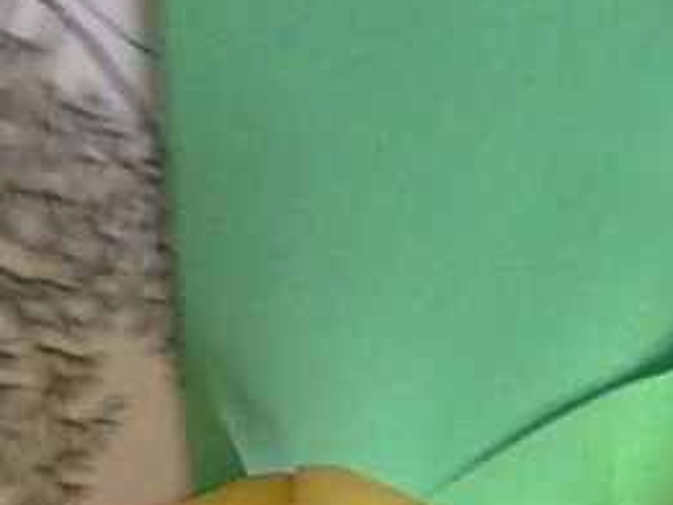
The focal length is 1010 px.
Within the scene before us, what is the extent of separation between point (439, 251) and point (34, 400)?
48 millimetres

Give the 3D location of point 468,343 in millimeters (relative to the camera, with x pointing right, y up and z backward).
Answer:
(15, -10, -115)

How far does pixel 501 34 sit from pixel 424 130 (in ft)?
0.048

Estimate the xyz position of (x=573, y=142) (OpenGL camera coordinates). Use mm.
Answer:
(28, 13, -120)

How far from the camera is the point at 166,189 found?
0.078 metres

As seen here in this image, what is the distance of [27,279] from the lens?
0.233 feet

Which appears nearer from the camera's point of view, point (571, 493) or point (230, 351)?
point (230, 351)

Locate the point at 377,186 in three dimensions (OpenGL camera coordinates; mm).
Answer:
(4, 6, -97)

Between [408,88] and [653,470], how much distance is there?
0.280 ft

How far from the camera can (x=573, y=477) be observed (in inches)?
5.51

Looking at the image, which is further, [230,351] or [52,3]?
[230,351]

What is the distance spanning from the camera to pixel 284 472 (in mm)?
93

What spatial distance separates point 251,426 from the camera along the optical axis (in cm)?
9.2

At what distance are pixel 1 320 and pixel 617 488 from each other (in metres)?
0.106

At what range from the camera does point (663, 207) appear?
141 mm

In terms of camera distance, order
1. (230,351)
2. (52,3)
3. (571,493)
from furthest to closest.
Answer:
(571,493), (230,351), (52,3)

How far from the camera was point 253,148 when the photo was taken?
84 mm

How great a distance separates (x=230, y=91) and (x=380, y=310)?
0.103 feet

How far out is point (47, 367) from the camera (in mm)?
74

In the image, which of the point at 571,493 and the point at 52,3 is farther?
the point at 571,493

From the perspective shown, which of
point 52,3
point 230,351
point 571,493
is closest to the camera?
point 52,3

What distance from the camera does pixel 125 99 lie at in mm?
73

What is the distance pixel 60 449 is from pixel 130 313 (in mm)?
11
